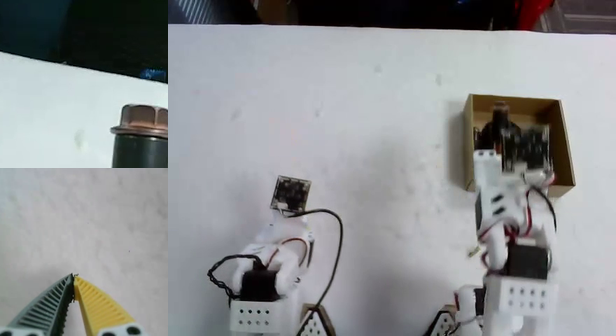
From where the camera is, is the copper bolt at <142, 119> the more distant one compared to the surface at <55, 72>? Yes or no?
No
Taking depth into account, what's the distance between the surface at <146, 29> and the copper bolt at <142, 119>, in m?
0.549 meters
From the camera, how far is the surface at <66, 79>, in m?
0.490 meters
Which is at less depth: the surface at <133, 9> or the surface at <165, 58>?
The surface at <133, 9>
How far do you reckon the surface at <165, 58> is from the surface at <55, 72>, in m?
0.282 meters
